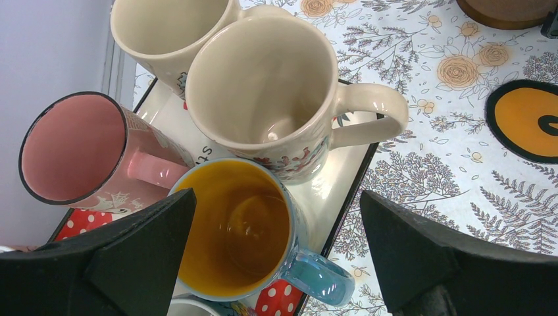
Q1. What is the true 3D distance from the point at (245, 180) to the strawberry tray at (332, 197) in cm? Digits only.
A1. 9.3

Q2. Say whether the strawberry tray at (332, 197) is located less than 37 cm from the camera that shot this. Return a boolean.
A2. True

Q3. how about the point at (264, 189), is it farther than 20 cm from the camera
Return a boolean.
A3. True

